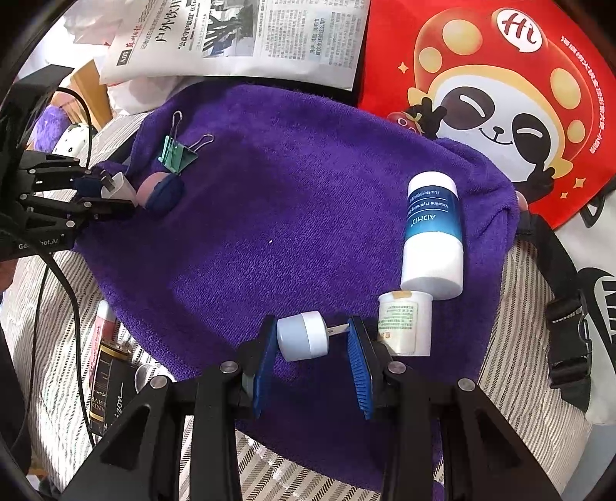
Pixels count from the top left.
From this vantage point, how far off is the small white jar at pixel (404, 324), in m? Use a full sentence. The depth of the small white jar at pixel (404, 324) is 0.098m.
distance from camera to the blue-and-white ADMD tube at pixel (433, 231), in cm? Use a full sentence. The camera sees the blue-and-white ADMD tube at pixel (433, 231) at a depth of 10.9cm.
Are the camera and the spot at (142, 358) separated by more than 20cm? No.
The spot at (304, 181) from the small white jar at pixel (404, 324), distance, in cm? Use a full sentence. The straight-line distance between the spot at (304, 181) and the small white jar at pixel (404, 324) is 11.7cm.
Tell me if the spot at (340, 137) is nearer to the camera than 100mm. No.
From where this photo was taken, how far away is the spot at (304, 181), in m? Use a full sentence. Measured from the camera, the spot at (304, 181) is 0.162m away.
